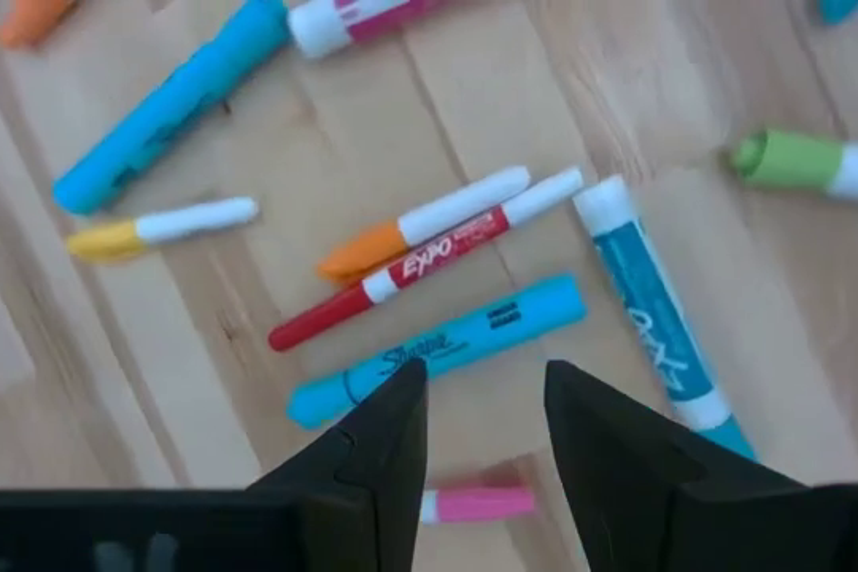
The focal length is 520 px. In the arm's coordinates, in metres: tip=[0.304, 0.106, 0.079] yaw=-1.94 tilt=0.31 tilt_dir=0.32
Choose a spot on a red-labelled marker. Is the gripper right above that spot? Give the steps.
Red-labelled marker: at (452, 245)
Spot straight below the gripper: (509, 316)
Gap right in the image ≈ -0.021 m
Gap up in the image ≈ 0.024 m
Image right, in the arm's axes = (cos(yaw), sin(yaw)) = (cos(-1.94), sin(-1.94)) = (-0.361, -0.933)
Image up, in the arm's axes = (-sin(yaw), cos(yaw)) = (0.933, -0.361)
Move = gap right × image right + gap up × image up = -0.021 × (-0.361, -0.933) + 0.024 × (0.933, -0.361) = (0.030, 0.011) m
New position = tip + move = (0.304, 0.106) + (0.030, 0.011) = (0.334, 0.117) m
Distance to move = √(0.030² + 0.011²) = 0.032 m
Lined up (within 0.02 m)? 0.032 ≥ 0.02, so no
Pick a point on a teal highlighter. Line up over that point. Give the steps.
Teal highlighter: at (542, 309)
Spot straight below the gripper: (509, 316)
Gap right in the image ≈ 0.012 m
Gap up in the image ≈ 0.002 m
Image right, in the arm's axes = (cos(yaw), sin(yaw)) = (cos(-1.94), sin(-1.94)) = (-0.361, -0.933)
Image up, in the arm's axes = (-sin(yaw), cos(yaw)) = (0.933, -0.361)
Move = gap right × image right + gap up × image up = 0.012 × (-0.361, -0.933) + 0.002 × (0.933, -0.361) = (-0.002, -0.012) m
New position = tip + move = (0.304, 0.106) + (-0.002, -0.012) = (0.302, 0.094) m
Distance to move = √((-0.002)² + (-0.012)²) = 0.012 m
Lined up to begin with (within 0.02 m)? 0.012 < 0.02, so yes
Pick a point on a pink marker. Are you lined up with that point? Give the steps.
Pink marker: at (331, 24)
Spot straight below the gripper: (509, 316)
Gap right in the image ≈ -0.064 m
Gap up in the image ≈ 0.103 m
Image right, in the arm's axes = (cos(yaw), sin(yaw)) = (cos(-1.94), sin(-1.94)) = (-0.361, -0.933)
Image up, in the arm's axes = (-sin(yaw), cos(yaw)) = (0.933, -0.361)
Move = gap right × image right + gap up × image up = -0.064 × (-0.361, -0.933) + 0.103 × (0.933, -0.361) = (0.119, 0.023) m
New position = tip + move = (0.304, 0.106) + (0.119, 0.023) = (0.423, 0.129) m
Distance to move = √(0.119² + 0.023²) = 0.121 m
Lined up (within 0.02 m)? 0.121 ≥ 0.02, so no
